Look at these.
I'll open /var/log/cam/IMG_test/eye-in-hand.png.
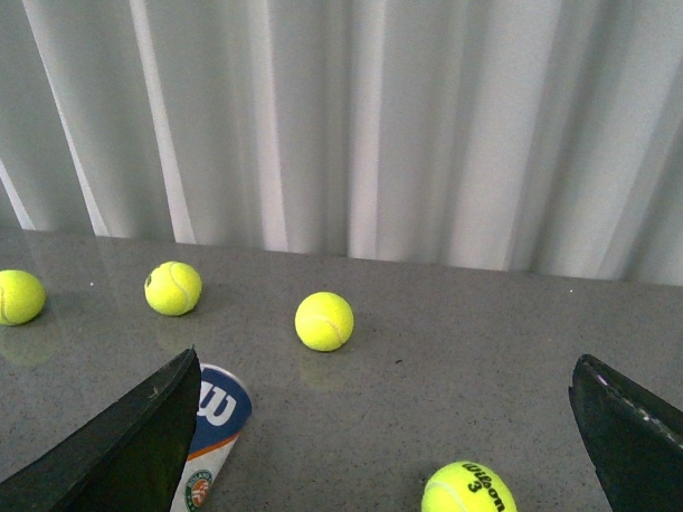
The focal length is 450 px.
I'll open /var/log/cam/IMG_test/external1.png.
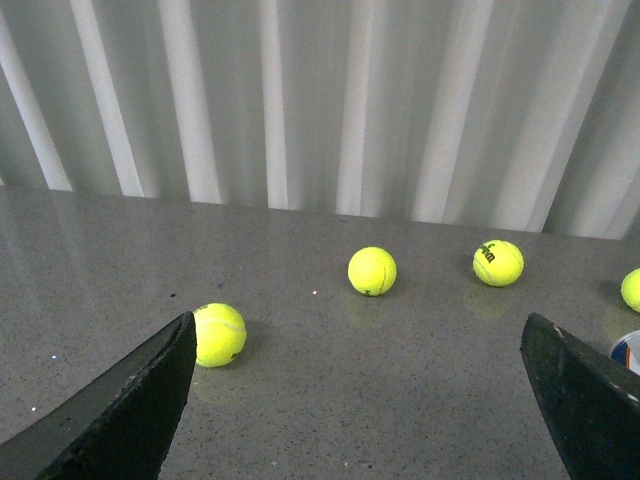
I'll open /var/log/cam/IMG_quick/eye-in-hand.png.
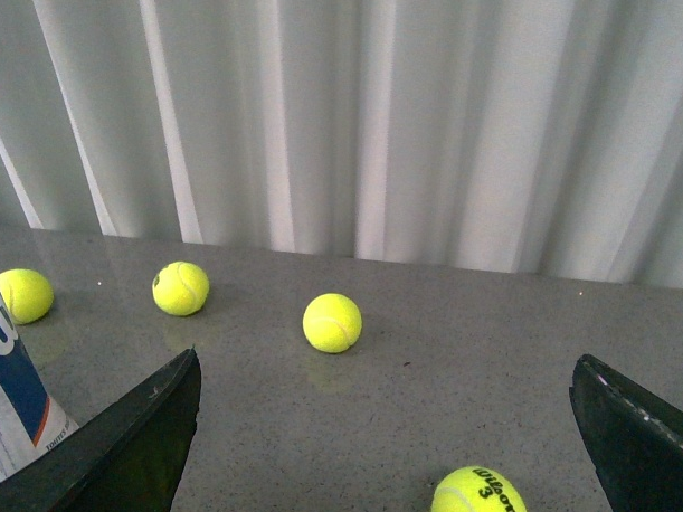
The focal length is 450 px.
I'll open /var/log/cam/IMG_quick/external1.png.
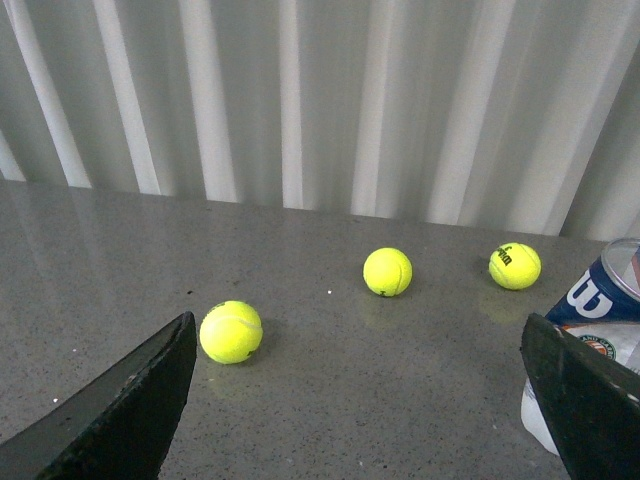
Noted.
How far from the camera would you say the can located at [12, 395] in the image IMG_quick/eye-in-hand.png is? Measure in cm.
26.6 cm

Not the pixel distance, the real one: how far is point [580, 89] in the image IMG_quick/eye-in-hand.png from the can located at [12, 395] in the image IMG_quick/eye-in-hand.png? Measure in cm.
65.0 cm

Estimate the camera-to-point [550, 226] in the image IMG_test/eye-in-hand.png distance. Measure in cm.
66.5 cm

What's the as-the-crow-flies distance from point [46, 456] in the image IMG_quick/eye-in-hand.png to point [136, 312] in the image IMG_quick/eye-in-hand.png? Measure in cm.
55.2 cm

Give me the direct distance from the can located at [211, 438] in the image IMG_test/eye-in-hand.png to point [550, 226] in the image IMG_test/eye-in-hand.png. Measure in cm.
55.2 cm

